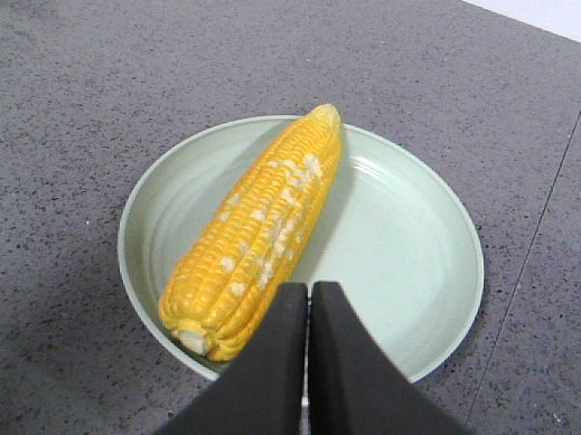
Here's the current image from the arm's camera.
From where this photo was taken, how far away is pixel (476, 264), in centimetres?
29.2 cm.
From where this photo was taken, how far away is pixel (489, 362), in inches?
11.0 in.
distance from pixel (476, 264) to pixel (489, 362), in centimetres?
4.9 cm.
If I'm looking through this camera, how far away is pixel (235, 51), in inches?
17.6 in.
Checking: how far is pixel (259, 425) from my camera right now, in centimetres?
6.9 cm.
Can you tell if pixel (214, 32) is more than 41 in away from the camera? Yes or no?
No.
